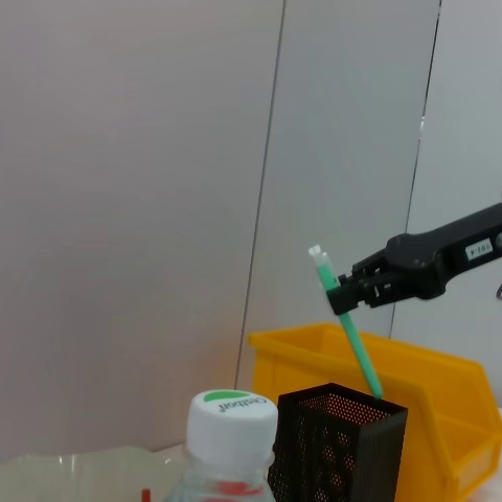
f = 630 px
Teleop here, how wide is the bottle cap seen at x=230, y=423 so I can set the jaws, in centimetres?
roughly 3.1 cm
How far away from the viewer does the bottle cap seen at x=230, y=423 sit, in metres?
Looks like 0.216 m.
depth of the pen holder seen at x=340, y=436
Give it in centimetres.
It's about 43.3 cm away.
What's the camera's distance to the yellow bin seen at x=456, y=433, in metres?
Roughly 0.620 m from the viewpoint.
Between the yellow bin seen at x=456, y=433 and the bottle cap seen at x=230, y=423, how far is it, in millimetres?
I'd say 455 mm.
